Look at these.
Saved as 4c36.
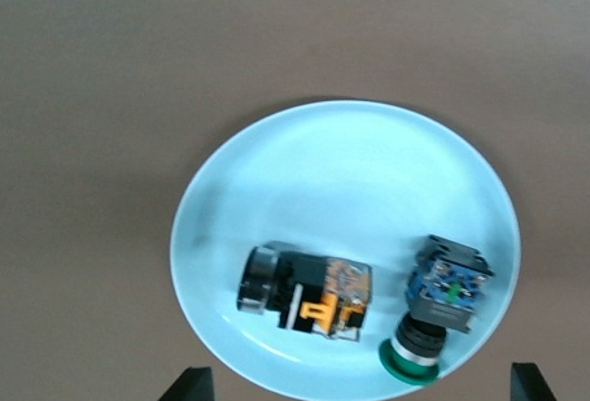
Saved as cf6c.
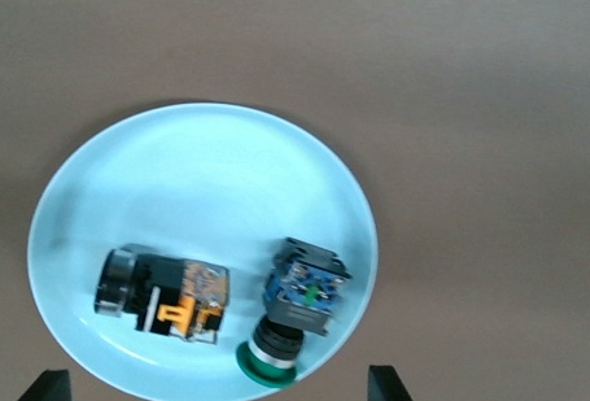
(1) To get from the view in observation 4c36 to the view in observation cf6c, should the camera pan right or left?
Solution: Right
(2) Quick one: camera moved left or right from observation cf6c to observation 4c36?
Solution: Left
